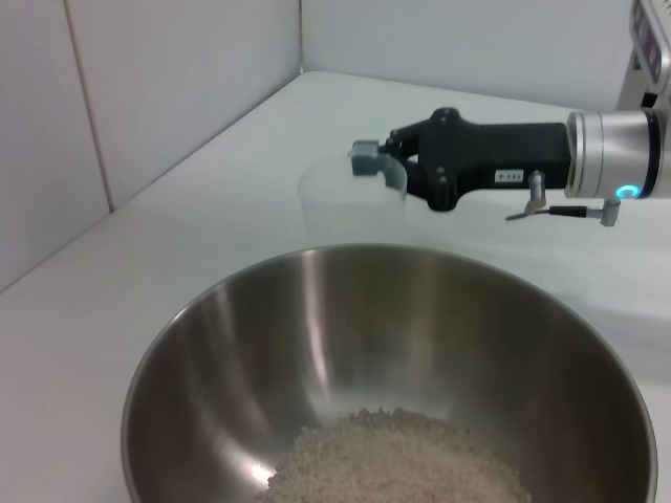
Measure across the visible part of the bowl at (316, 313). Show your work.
True size ≈ 21.9 cm
Edges: (135, 373), (627, 373)
Size in the image = 627 - 135 = 492 px
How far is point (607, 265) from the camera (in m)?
0.493
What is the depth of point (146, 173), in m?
0.587
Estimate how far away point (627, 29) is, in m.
0.676
